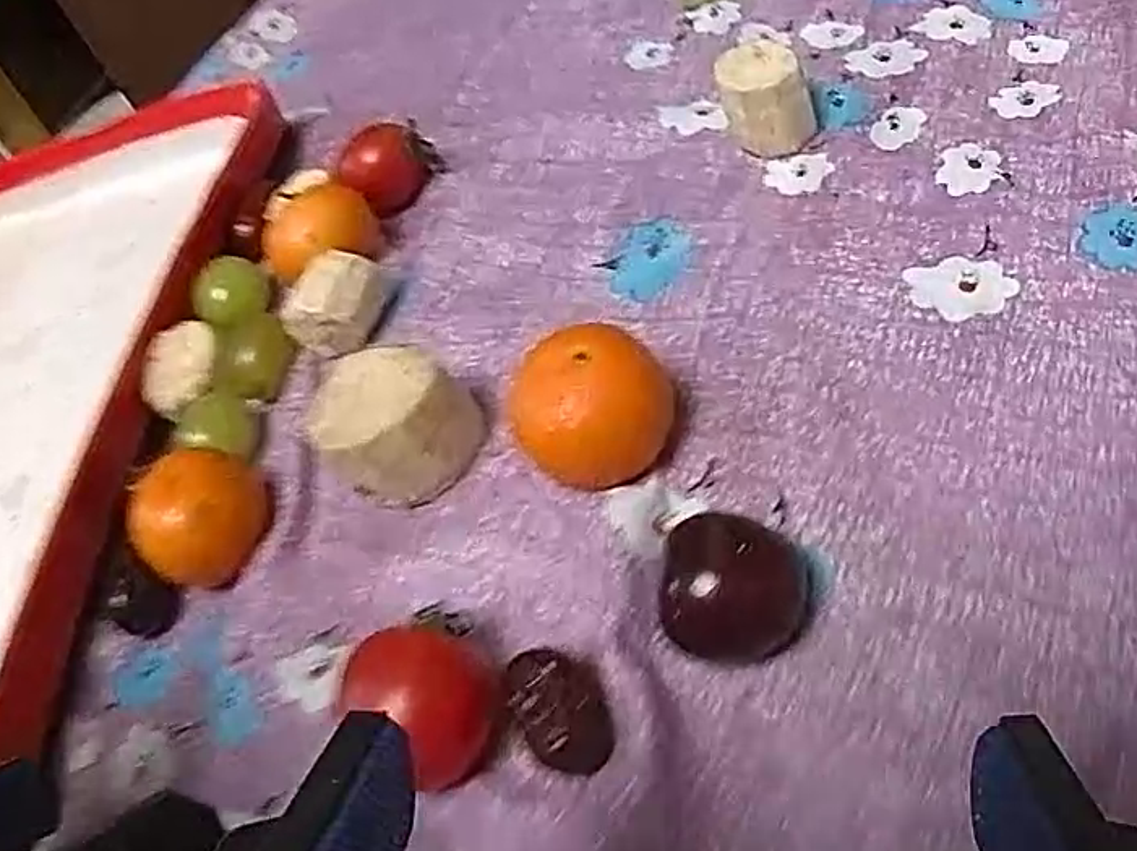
Q: Which of the dark plum or the red tomato at pixel (422, 702) would a right-to-left scan of the image pass over second?
A: the red tomato
Q: Starting above the red tomato at pixel (422, 702), does the gripper need to move right in the image to reach the dark plum?
A: yes
